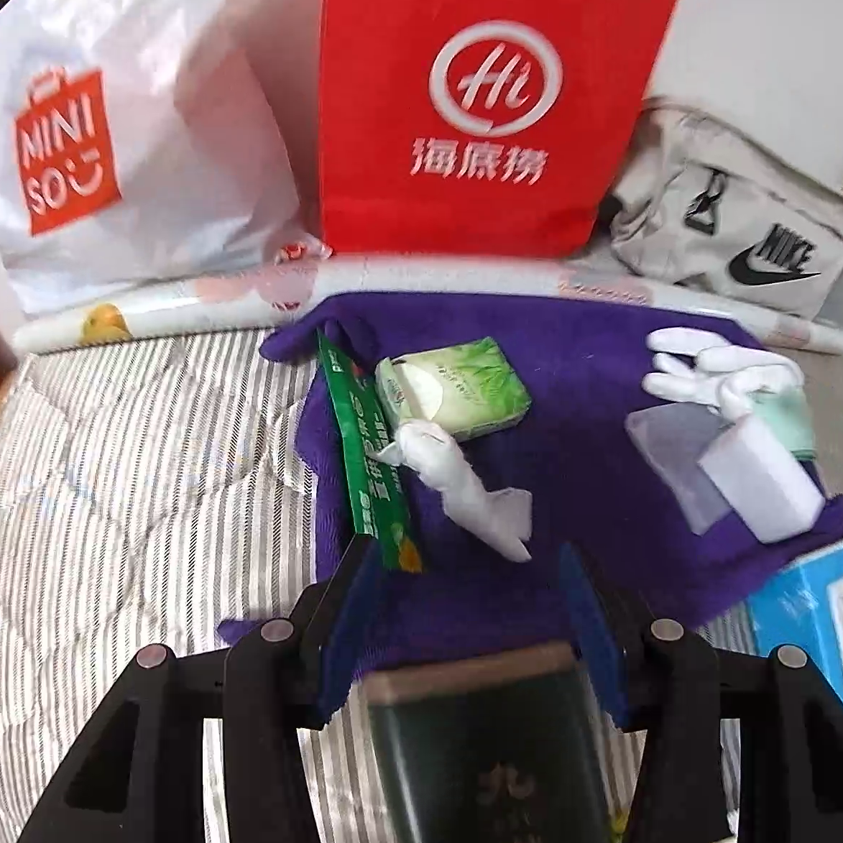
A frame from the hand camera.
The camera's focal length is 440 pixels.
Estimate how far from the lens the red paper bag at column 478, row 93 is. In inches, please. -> 9 in
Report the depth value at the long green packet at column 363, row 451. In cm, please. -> 20 cm
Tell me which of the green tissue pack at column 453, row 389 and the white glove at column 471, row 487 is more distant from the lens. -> the green tissue pack
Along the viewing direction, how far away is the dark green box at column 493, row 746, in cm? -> 12 cm
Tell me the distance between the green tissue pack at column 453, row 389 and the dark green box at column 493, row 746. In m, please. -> 0.17 m
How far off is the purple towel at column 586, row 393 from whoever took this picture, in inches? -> 11 in
